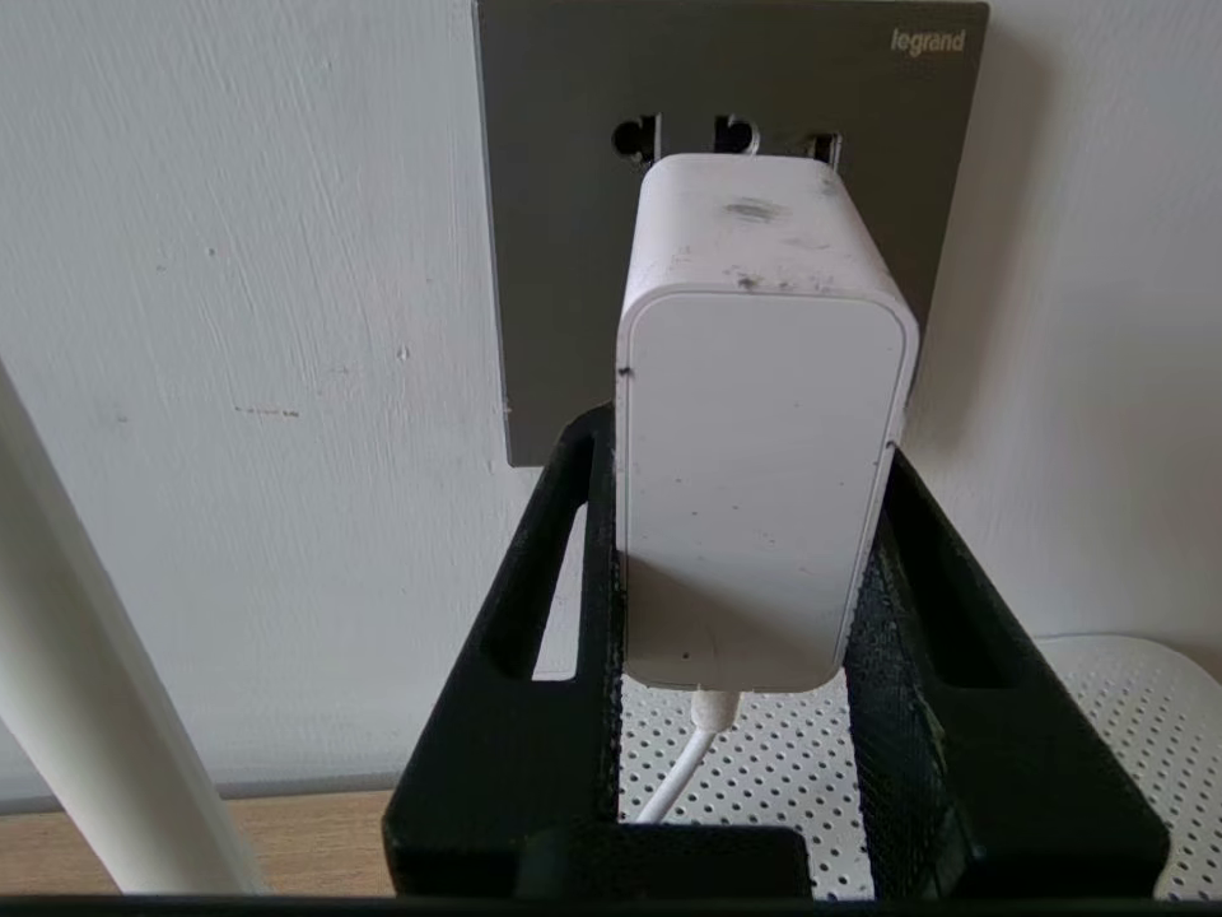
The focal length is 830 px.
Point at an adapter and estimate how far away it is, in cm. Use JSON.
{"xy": [759, 382], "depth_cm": 8.5}
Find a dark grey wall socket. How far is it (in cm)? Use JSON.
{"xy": [547, 256], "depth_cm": 15.6}
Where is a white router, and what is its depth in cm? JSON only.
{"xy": [1174, 750], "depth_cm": 21.2}
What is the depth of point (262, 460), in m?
0.18
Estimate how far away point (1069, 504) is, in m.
0.21
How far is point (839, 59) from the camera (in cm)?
14.3
